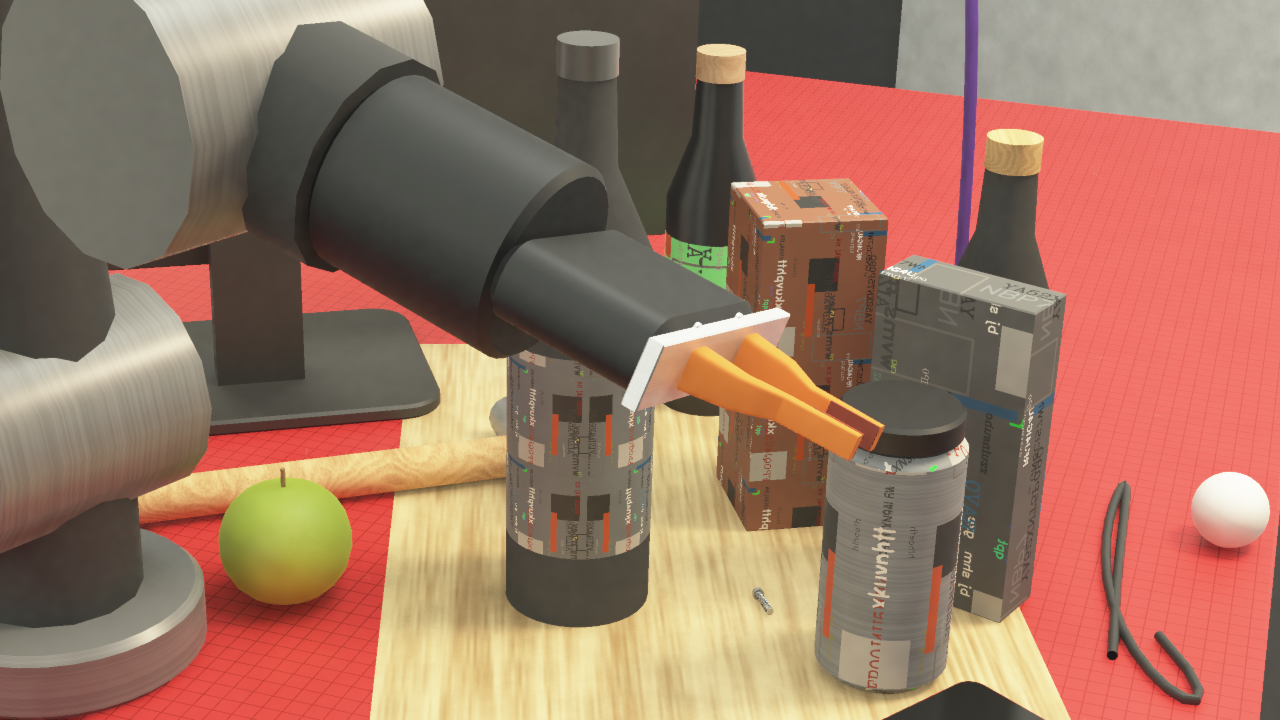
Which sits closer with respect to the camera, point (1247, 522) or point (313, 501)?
point (313, 501)

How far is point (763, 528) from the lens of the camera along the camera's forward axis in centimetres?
115.6

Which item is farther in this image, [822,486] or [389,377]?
[389,377]

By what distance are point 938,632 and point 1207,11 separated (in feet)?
9.917

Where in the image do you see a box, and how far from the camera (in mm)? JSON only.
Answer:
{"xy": [827, 331], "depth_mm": 1115}

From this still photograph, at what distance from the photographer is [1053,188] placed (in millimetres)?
1754

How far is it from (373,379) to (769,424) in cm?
30.4

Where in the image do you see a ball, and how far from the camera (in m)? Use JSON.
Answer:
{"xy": [1230, 510], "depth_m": 1.132}

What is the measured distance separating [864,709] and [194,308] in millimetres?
654

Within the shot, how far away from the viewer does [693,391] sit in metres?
0.649

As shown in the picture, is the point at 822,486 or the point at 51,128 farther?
the point at 822,486

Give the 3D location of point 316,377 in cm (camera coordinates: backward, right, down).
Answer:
(-131.1, -20.9, 1.1)

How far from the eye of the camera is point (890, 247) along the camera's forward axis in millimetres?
1603

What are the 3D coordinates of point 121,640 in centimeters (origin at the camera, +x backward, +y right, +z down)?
(-96.1, -24.5, 13.3)

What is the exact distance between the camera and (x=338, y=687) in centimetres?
99.4

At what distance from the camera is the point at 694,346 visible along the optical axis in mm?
646

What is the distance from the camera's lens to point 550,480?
40.21 inches

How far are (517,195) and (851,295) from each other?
0.469 meters

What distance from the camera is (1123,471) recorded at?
124.3 centimetres
